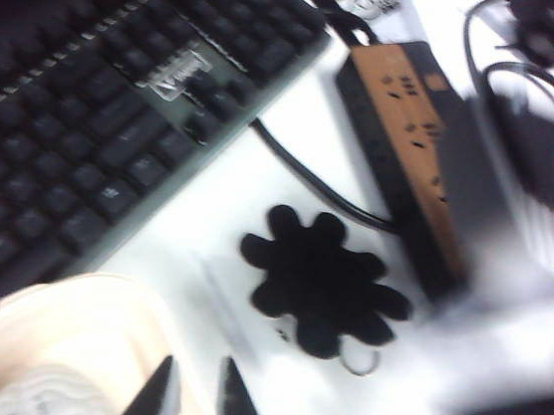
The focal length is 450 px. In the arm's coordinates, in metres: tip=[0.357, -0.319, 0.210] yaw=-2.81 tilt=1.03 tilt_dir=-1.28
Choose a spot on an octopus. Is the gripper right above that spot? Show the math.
Octopus: at (321, 281)
Where the gripper would land: (196, 407)
Offset right in the image ~ 0.060 m
Offset up in the image ~ 0.062 m
Image right, in the arm's axes = (cos(yaw), sin(yaw)) = (cos(-2.81), sin(-2.81)) = (-0.946, -0.326)
Image up, in the arm's axes = (-sin(yaw), cos(yaw)) = (0.326, -0.946)
Move = offset right * image right + offset up * image up = 0.060 * (-0.946, -0.326) + 0.062 * (0.326, -0.946) = (-0.037, -0.078) m
Target = tip + move = (0.357, -0.319) + (-0.037, -0.078) = (0.320, -0.397) m
Distance to move = sqrt((-0.037)**2 + (-0.078)**2) = 0.086 m
Lined up (within 0.02 m)? 0.086 >= 0.02, so no
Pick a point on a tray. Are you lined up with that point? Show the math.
Tray: at (6, 330)
Where the gripper would land: (196, 407)
Offset right in the image ~ -0.093 m
Offset up in the image ~ 0.030 m
Image right, in the arm's axes = (cos(yaw), sin(yaw)) = (cos(-2.81), sin(-2.81)) = (-0.946, -0.326)
Image up, in the arm's axes = (-sin(yaw), cos(yaw)) = (0.326, -0.946)
Move = offset right * image right + offset up * image up = -0.093 * (-0.946, -0.326) + 0.030 * (0.326, -0.946) = (0.098, 0.002) m
Target = tip + move = (0.357, -0.319) + (0.098, 0.002) = (0.455, -0.317) m
Distance to move = sqrt(0.098**2 + 0.002**2) = 0.098 m
Lined up (within 0.02 m)? 0.098 >= 0.02, so no
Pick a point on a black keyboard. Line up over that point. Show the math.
Black keyboard: at (66, 142)
Where the gripper would land: (196, 407)
Offset right in the image ~ -0.085 m
Offset up in the image ~ 0.133 m
Image right, in the arm's axes = (cos(yaw), sin(yaw)) = (cos(-2.81), sin(-2.81)) = (-0.946, -0.326)
Image up, in the arm's axes = (-sin(yaw), cos(yaw)) = (0.326, -0.946)
Move = offset right * image right + offset up * image up = -0.085 * (-0.946, -0.326) + 0.133 * (0.326, -0.946) = (0.124, -0.098) m
Target = tip + move = (0.357, -0.319) + (0.124, -0.098) = (0.481, -0.417) m
Distance to move = sqrt(0.124**2 + (-0.098)**2) = 0.158 m
Lined up to begin with (within 0.02 m)? 0.158 >= 0.02, so no
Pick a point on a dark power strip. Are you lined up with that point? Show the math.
Dark power strip: at (414, 142)
Where the gripper would land: (196, 407)
Offset right in the image ~ 0.134 m
Offset up in the image ~ 0.165 m
Image right, in the arm's axes = (cos(yaw), sin(yaw)) = (cos(-2.81), sin(-2.81)) = (-0.946, -0.326)
Image up, in the arm's axes = (-sin(yaw), cos(yaw)) = (0.326, -0.946)
Move = offset right * image right + offset up * image up = 0.134 * (-0.946, -0.326) + 0.165 * (0.326, -0.946) = (-0.073, -0.200) m
Target = tip + move = (0.357, -0.319) + (-0.073, -0.200) = (0.284, -0.519) m
Distance to move = sqrt((-0.073)**2 + (-0.200)**2) = 0.213 m
Lined up (within 0.02 m)? 0.213 >= 0.02, so no
